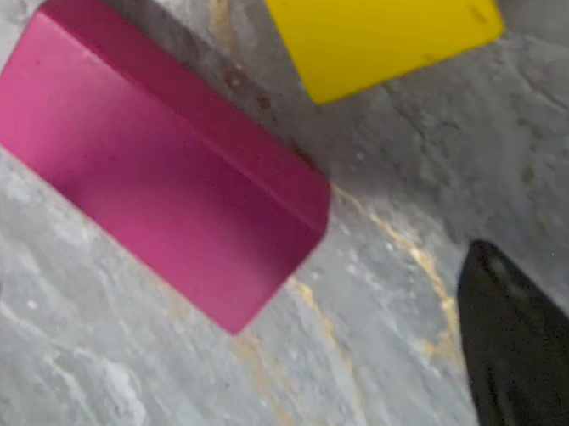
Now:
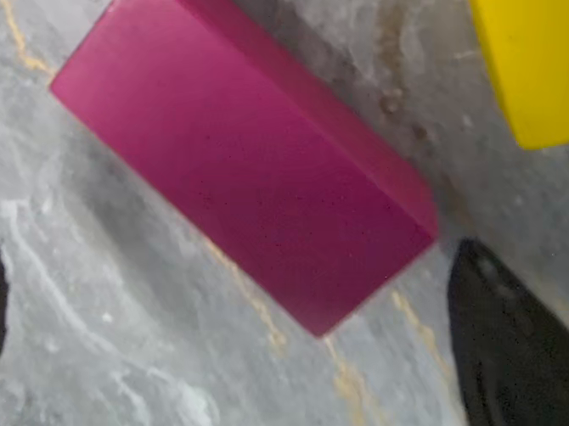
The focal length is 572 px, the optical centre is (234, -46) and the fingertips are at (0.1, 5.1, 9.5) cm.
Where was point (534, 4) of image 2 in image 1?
out of view
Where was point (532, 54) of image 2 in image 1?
[305, 16]
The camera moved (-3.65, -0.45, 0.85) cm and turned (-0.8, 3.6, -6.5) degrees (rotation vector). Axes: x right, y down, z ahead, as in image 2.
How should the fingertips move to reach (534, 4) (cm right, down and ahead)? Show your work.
Same point in image 1: out of view, so can't triangulate
Depth ≈ 7.8 cm
Right of the camera = (x - centre x) × depth / focal length = (534 - 234) × 7.8 / 572 = 4.1 cm
Down from the camera = (y - centre y) × depth / focal length = (4 - (-46)) × 7.8 / 572 = 0.7 cm
From the fingertips = (right, down, depth) - fingertips = (4.1, 0.7, 7.8) - (0.1, 5.1, 9.5) = (4.0, -4.4, -1.7) cm
Between the fingers? no
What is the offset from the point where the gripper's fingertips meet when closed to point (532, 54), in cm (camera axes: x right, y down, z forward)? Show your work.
Same point in image 1: (305, 16)
Lens distortion: small
With the camera's turn undone = (305, 16) rotated by (0.8, -3.6, 6.5) degrees = (262, 13)
Parallax in x = 262 - 532 = -270 px
Pixels from centre = 262 - 234 = 28 px
Depth = (focal length × move right - pixels from centre × move ahead) / parallax = (572 × (-3.65) - 28 × 0.85) / (-270) = (-2087.8 - 23.8) / (-270) = -2111.6 / (-270) = 7.8 cm
Right of the camera = (x - centre x) × depth / focal length = (532 - 234) × 7.8 / 572 = 4.1 cm
Down from the camera = (y - centre y) × depth / focal length = (54 - (-46)) × 7.8 / 572 = 1.4 cm
From the fingertips = (right, down, depth) - fingertips = (4.1, 1.4, 7.8) - (0.1, 5.1, 9.5) = (4.0, -3.7, -1.7) cm
Between the fingers? no
